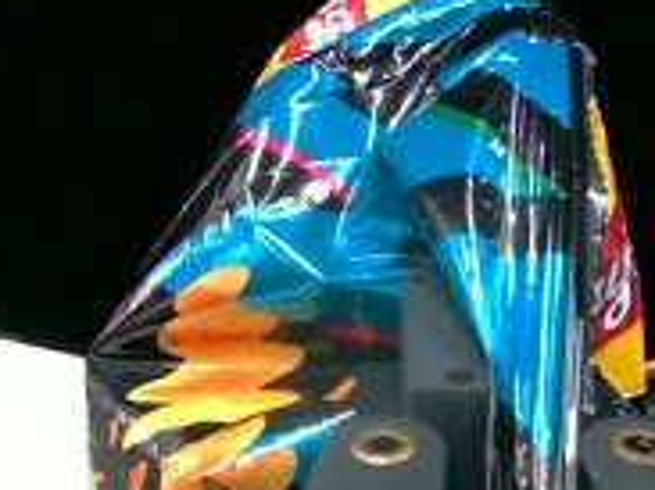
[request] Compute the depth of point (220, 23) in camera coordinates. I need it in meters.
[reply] 1.241 m
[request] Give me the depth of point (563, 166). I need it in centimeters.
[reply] 9.5 cm
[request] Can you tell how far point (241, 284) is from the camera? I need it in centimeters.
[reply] 12.4 cm
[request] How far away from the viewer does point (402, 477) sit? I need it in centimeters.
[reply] 6.8 cm
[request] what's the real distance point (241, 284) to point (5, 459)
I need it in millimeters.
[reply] 449 mm
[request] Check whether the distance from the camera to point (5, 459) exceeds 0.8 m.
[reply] no
